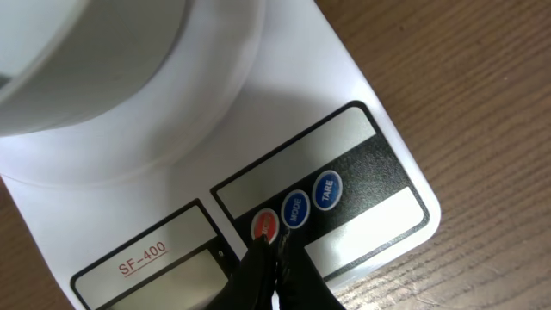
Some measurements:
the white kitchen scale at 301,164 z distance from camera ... 10.7 centimetres
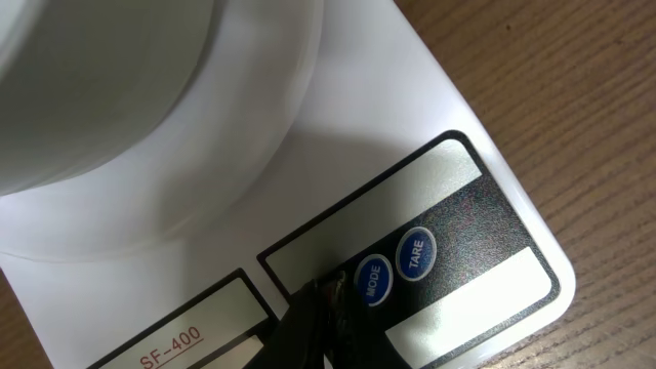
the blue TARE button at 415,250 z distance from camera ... 9.3 centimetres
